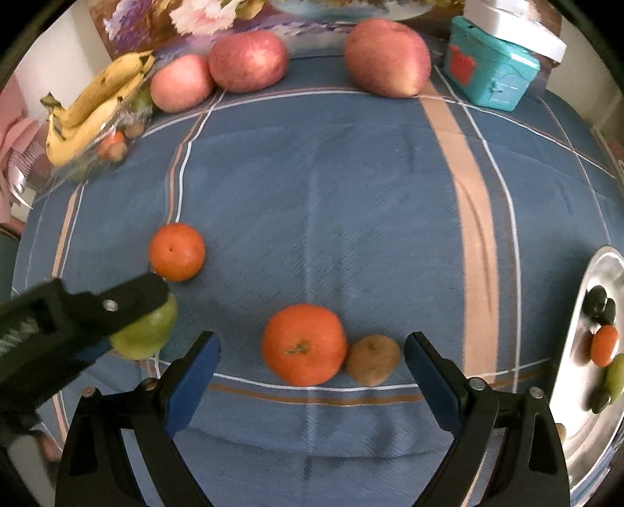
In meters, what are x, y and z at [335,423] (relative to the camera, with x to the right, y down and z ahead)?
(0.013, 0.086, 0.112)

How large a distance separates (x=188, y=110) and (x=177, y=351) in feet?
0.762

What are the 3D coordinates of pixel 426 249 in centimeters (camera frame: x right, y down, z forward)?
(6.5, -1.1, 12.5)

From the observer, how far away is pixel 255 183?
0.490 ft

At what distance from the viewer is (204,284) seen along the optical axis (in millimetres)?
140

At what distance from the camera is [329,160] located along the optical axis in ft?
0.479

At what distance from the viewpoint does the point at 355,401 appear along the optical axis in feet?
0.374

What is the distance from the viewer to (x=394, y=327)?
0.120 meters

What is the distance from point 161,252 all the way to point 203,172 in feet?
0.242

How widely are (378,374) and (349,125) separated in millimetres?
162

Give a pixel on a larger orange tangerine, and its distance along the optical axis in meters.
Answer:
[303,344], 0.097 meters

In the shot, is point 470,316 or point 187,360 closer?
point 187,360

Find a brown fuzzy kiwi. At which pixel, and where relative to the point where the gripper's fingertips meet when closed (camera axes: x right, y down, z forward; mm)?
(373,359), offset (27, 5, -28)

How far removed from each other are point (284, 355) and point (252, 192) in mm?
104

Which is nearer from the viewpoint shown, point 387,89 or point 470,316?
point 470,316

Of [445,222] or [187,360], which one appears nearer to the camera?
[187,360]

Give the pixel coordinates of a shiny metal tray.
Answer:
[576, 396]

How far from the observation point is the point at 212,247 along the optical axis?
5.67 inches

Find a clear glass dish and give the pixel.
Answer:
(84, 160)

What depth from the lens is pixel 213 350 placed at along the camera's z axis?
0.099m

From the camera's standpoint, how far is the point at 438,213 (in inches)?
5.03
